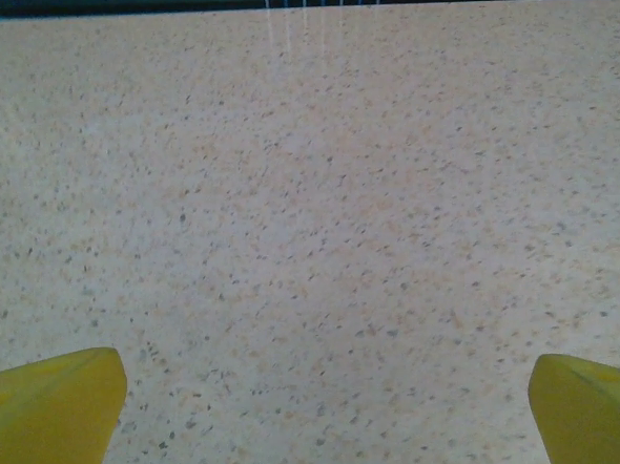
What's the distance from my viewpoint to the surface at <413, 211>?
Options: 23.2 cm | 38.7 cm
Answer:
23.2 cm
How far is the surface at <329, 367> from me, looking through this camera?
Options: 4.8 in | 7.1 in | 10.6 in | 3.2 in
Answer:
7.1 in
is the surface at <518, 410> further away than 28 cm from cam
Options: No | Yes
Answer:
No
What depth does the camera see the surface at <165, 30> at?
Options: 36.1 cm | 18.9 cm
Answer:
36.1 cm
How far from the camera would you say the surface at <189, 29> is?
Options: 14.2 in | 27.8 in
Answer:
14.2 in
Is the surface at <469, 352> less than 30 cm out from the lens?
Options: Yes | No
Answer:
Yes
